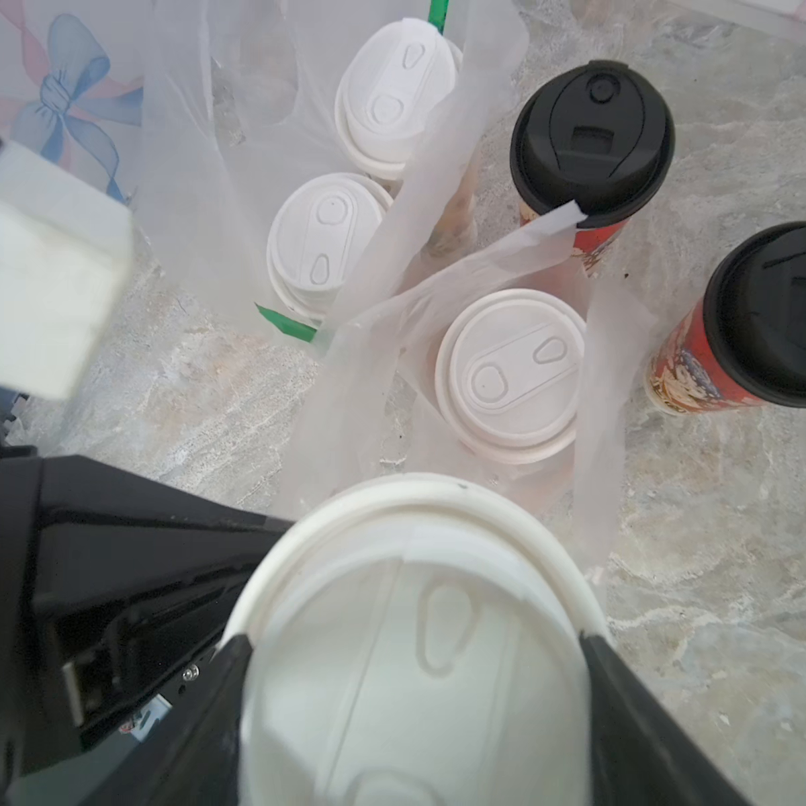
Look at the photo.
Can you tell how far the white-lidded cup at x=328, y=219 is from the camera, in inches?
10.7 in.

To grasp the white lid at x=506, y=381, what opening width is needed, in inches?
3.1 in.

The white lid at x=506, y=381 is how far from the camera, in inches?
9.7 in.

